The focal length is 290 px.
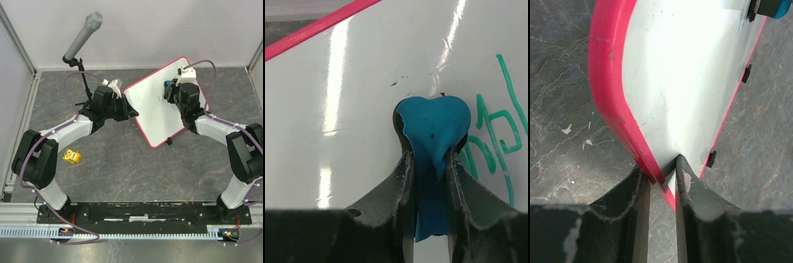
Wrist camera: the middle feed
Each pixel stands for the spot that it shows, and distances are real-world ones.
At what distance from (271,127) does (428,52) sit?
0.10 meters

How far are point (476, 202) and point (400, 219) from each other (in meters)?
0.02

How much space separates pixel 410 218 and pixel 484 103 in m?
0.09

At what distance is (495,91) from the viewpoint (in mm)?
164

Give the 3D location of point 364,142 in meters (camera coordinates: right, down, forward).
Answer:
(-0.018, 0.006, 0.172)

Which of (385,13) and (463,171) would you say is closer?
(463,171)

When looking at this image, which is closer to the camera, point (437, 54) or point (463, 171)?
point (463, 171)

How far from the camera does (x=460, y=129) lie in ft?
0.47

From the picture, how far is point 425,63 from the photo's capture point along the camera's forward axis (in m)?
0.17

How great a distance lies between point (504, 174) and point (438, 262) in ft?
0.24

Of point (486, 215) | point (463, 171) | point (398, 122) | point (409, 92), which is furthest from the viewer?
point (409, 92)

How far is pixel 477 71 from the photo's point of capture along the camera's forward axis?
0.536ft

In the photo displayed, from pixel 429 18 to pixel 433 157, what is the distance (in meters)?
0.08

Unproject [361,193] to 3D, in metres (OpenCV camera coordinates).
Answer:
(-0.019, 0.036, 0.175)

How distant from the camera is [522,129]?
165 mm

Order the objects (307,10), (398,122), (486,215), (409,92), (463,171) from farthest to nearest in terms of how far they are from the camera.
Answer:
(307,10)
(409,92)
(398,122)
(463,171)
(486,215)

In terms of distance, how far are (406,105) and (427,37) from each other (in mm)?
46

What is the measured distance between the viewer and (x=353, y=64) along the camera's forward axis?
168 millimetres

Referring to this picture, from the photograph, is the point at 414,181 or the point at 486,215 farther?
the point at 414,181

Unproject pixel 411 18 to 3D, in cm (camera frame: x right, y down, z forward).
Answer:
(0.9, -6.3, 16.2)

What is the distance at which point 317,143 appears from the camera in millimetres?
175

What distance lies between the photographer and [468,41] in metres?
0.16

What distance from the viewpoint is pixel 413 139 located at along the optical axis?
5.46 inches
